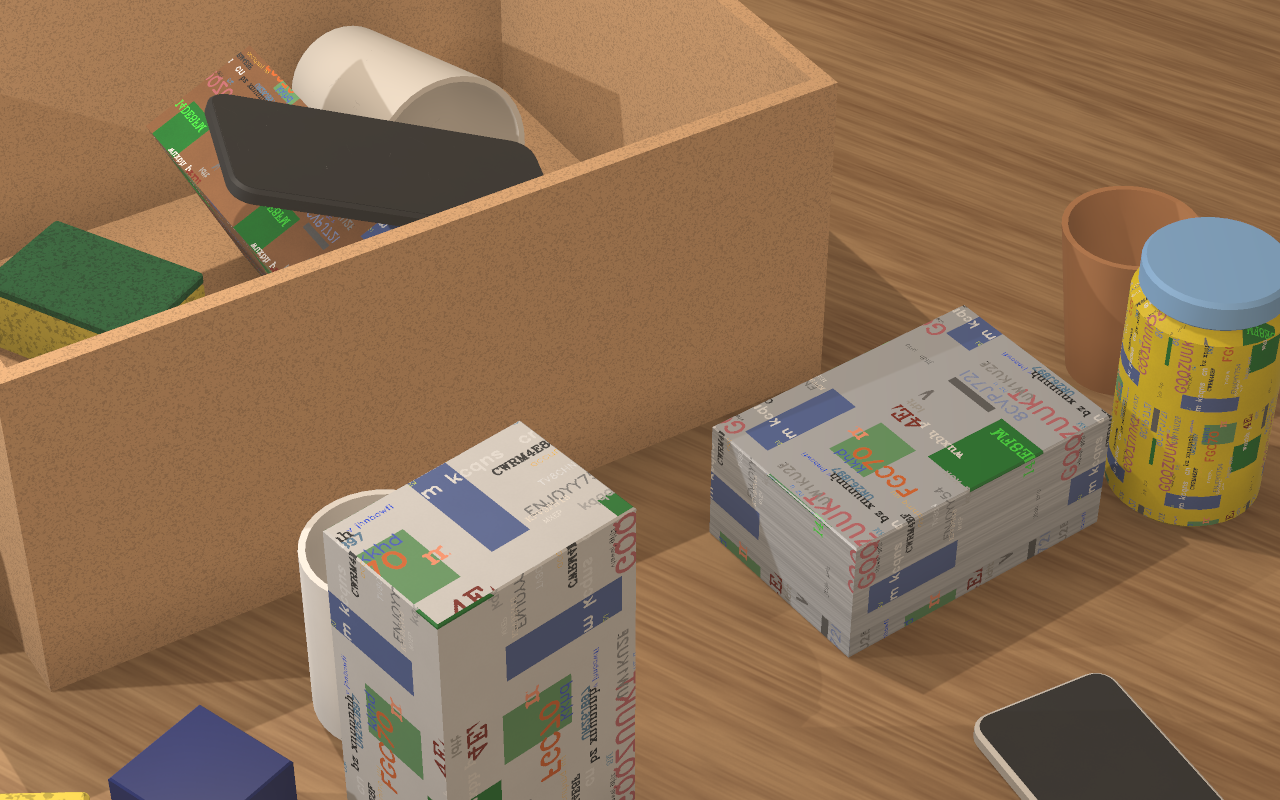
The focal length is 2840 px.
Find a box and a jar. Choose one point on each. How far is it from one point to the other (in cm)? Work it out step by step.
Box: pixel (906, 477), depth ≈ 122.2 cm
Jar: pixel (1197, 373), depth ≈ 122.9 cm
Offset across the image ≈ 13.4 cm
Depth offset = 122.9 - 122.2 = 0.7 cm
Straight-line distance = √(offset across the image² + depth offset²) = √(13.4² + 0.7²) = 13.4 cm
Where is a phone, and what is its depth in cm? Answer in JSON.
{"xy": [355, 162], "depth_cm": 126.5}
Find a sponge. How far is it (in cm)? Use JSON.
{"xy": [83, 289], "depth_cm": 135.4}
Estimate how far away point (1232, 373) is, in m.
1.228
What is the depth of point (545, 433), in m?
1.290
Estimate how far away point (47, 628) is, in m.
1.189
